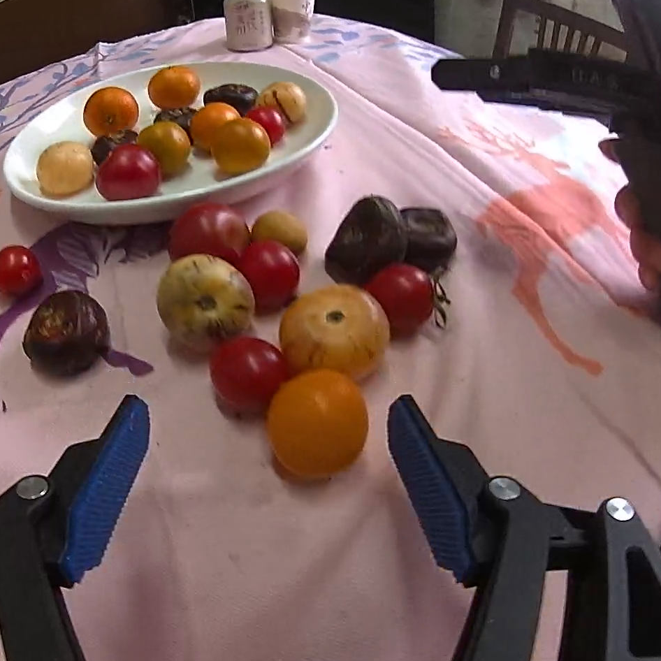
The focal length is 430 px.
Prompt: Suppose the fingers open to 3 inches. Is the round orange at pixel 317,423 too wide to slip between them? Write 1 for yes and 0 for no.
Response: 0

Prompt: Horizontal position check: is the round orange at pixel 317,423 right or left of the white oval plate at pixel 57,124 in the image?
Response: right

Prompt: So in this shot, is the round orange at pixel 317,423 right or left of the cherry tomato at pixel 15,268?
Response: right

Prompt: which way does the white oval plate at pixel 57,124 move in the image to get to the red tomato at pixel 247,366, up or down?
Response: down

Prompt: Tell me whether the red tomato at pixel 247,366 is left or right of the cherry tomato at pixel 15,268 in the image.
Response: right

Prompt: In camera depth, does carrying the round orange at pixel 317,423 to the cherry tomato at pixel 15,268 take it farther from the lens or closer to the lens?
Response: farther

Prompt: With respect to the camera, is the white oval plate at pixel 57,124 moved farther or closer when it's brought to the cherry tomato at pixel 15,268?
Response: closer

Prompt: Does the red tomato at pixel 247,366 lie closer to the camera than the white oval plate at pixel 57,124, or farther from it?
Response: closer

